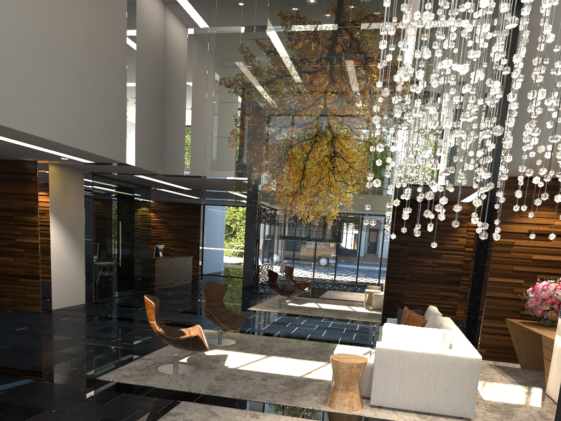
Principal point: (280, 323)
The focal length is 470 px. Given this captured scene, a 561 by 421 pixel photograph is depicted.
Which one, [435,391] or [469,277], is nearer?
[435,391]

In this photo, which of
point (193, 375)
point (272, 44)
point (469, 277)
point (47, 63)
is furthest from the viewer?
point (469, 277)

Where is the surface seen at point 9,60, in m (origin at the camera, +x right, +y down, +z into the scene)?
(-3.22, -3.13, 5.60)

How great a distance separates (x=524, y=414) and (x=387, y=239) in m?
4.56

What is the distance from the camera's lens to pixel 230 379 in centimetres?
564

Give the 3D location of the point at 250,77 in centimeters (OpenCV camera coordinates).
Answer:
(-51, -416, 797)

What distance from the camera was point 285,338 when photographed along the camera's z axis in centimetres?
810

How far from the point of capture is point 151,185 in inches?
471

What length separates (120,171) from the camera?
9542 millimetres

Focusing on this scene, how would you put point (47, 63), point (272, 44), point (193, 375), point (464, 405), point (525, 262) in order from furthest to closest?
1. point (272, 44)
2. point (525, 262)
3. point (47, 63)
4. point (193, 375)
5. point (464, 405)

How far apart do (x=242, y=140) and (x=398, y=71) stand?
613cm

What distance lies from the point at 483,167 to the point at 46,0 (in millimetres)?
6358

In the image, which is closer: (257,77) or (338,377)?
(338,377)

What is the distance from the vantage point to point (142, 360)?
6166mm

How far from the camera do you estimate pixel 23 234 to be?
8.92m

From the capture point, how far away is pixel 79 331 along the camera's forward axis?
7.64 meters

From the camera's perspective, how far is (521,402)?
548cm

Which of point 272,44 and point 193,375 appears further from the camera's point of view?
point 272,44

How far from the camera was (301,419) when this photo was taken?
14.9ft

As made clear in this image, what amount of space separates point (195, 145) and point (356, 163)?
11.1 feet

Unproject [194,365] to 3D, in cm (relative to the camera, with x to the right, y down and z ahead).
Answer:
(-111, 54, 609)

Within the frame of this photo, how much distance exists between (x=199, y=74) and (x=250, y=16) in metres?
1.39

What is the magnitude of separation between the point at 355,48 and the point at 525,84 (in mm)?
2718
